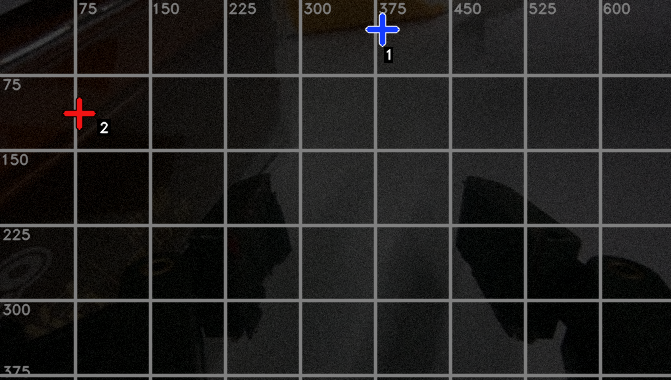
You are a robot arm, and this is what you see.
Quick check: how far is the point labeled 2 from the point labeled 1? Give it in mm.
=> approx. 178 millimeters
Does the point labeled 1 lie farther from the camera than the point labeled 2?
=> yes
